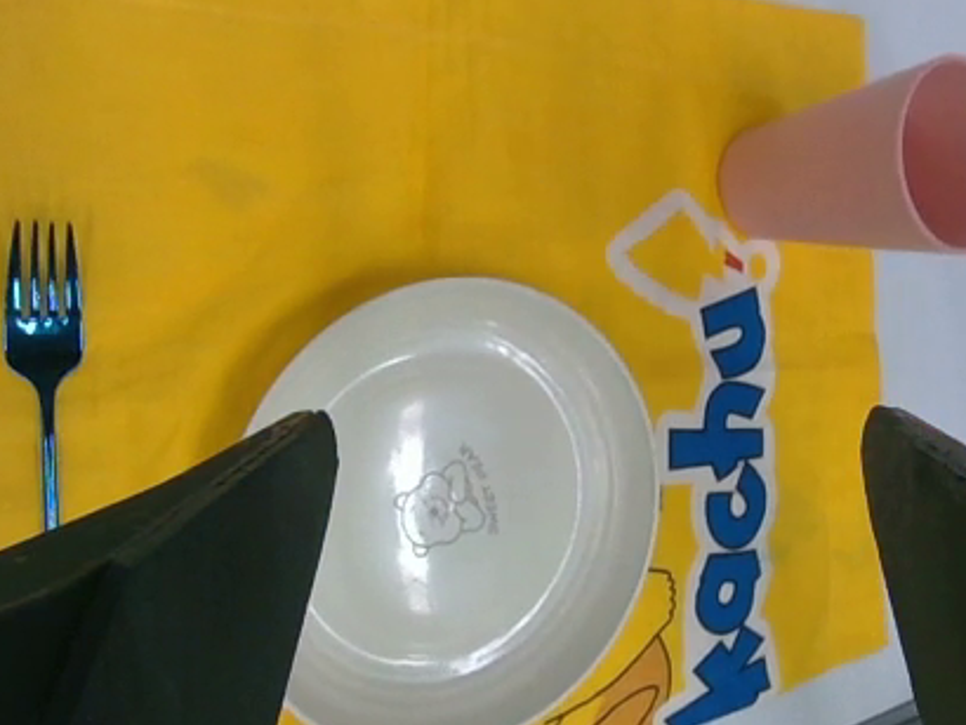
Operator: Tell me the sideways distance I'd have to cover to line up with the yellow cloth at <286, 116>. Roughly is fine. Spell it out.
Robot: left by one hundred twenty-four millimetres
Operator: How far are the pincers' tips from the dark blue fork at <41, 328>? Roughly is fine. Spell it out.
Robot: two hundred fifty-eight millimetres
Operator: how far is the pink cup at <898, 163> away from the gripper tips
Roughly is fine. Spell it out.
Robot: two hundred seventy-seven millimetres
Operator: Hey, is the cream plate at <491, 528> within 140 millimetres of your fingertips right now? (Y/N)
Robot: N
Operator: Advance the TCP 160 millimetres along its approach direction: would it remain short of the yellow cloth at <286, 116>? (Y/N)
Robot: Y
